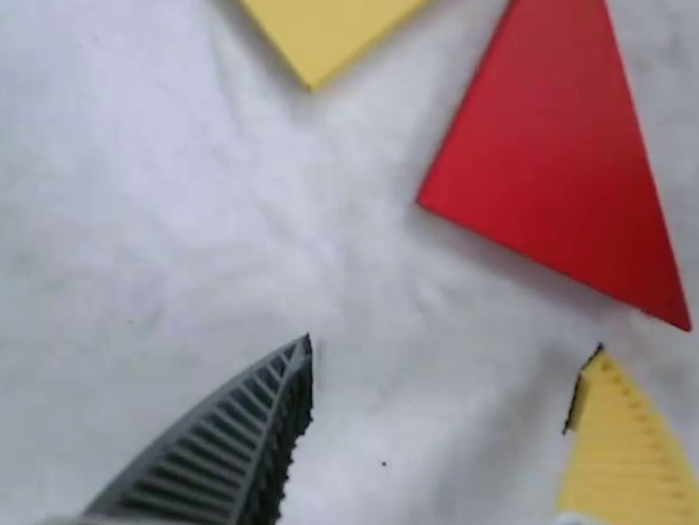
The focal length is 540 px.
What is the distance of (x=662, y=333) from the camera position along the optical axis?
0.133 m

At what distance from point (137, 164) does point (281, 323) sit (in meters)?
0.052

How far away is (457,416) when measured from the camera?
139 mm

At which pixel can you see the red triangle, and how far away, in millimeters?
(559, 166), 118 millimeters

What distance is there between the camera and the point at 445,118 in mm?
125

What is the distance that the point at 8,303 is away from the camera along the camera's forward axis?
0.455 feet

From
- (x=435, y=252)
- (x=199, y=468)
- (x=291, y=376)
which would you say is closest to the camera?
(x=199, y=468)

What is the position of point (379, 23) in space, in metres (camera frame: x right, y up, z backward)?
(0.006, 0.050, -0.114)

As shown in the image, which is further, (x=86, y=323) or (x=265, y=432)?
(x=86, y=323)

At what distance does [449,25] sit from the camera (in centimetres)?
12.2

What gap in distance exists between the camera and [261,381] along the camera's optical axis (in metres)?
0.108

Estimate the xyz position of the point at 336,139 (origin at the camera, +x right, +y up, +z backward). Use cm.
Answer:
(-0.3, 2.9, -12.7)

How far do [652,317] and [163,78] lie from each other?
0.410 ft

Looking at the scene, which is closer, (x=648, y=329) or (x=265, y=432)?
(x=265, y=432)

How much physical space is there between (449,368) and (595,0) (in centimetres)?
8.8

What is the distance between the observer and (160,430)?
0.471 feet

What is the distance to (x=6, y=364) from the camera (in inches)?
5.58
